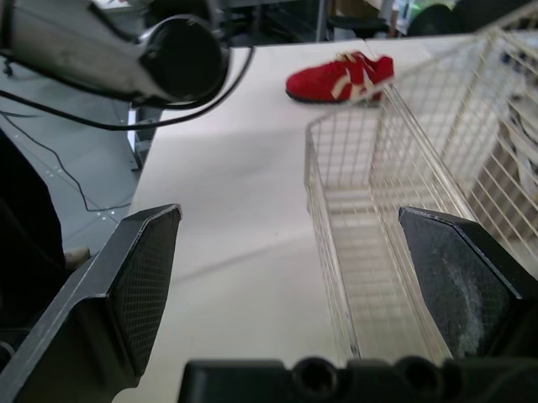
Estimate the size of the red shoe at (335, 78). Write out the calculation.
True span ≈ 15.8 cm
Edges: (286, 87), (393, 69)
Span in the image = √((393 − 286)² + (87 − 69)²) = 109 px
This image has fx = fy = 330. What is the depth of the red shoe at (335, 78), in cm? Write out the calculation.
Depth = focal length × true span ÷ span in the image = 330 × 15.8 ÷ 109 = 47.8 cm
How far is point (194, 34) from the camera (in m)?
0.248
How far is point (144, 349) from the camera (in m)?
0.071
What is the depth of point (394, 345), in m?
0.243
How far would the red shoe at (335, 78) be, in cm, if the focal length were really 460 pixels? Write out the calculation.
Depth = focal length × true span ÷ span in the image = 460 × 15.8 ÷ 109 = 66.7 cm
